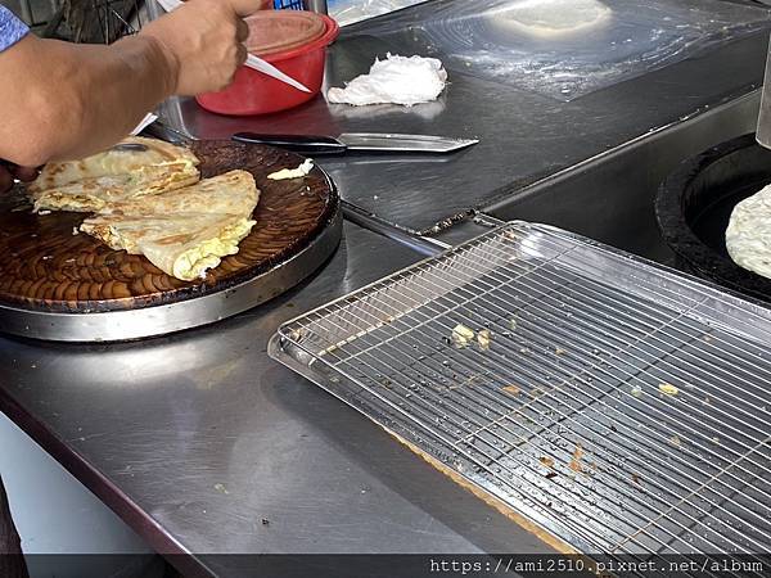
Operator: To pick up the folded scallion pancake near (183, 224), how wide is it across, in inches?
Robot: ~3.6 in
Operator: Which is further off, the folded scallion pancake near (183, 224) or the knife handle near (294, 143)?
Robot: the knife handle
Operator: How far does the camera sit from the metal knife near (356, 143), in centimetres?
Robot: ~162.1 cm
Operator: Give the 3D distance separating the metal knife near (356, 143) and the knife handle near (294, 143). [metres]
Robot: ~0.078 m
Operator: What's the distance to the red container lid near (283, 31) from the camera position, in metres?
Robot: ~1.764 m
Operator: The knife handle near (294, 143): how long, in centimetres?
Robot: ~13.2 cm
